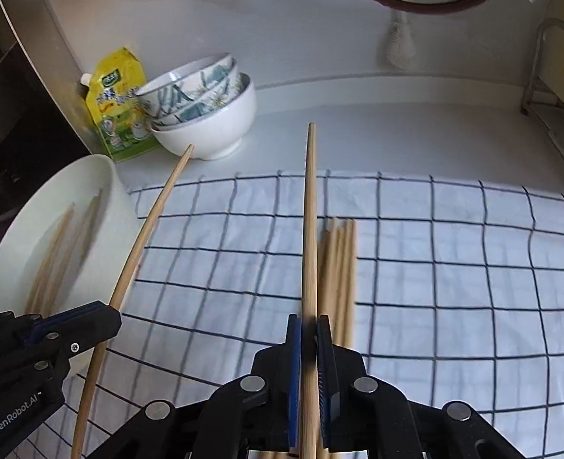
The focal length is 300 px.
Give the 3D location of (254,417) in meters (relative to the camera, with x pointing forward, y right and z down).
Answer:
(0.067, -0.008, 0.049)

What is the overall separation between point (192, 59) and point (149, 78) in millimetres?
78

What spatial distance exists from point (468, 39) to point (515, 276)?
0.994 ft

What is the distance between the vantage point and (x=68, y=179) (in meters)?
0.35

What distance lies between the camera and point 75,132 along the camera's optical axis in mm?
373

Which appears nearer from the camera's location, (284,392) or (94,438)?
(284,392)

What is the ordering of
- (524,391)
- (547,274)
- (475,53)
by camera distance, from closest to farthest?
(524,391)
(547,274)
(475,53)

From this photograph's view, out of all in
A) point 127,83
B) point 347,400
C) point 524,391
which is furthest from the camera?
point 127,83

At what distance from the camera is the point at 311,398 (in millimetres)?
101

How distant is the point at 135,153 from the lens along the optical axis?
44.5 centimetres

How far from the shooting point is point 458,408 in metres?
0.06

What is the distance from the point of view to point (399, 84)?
0.35 metres

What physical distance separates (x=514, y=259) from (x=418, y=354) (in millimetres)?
122

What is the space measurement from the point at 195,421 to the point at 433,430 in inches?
2.55

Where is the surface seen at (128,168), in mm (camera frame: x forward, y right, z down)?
(434, -248, -102)

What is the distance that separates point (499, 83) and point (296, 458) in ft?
1.59

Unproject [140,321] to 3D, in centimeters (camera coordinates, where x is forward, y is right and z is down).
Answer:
(25.1, -13.5, 8.3)

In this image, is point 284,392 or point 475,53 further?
point 475,53

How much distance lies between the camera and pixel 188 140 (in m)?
0.31

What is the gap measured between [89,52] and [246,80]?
0.28 metres

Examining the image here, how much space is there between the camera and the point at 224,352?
0.21 metres

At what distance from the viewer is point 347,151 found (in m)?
0.33

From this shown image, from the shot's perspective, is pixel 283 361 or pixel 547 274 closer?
pixel 283 361
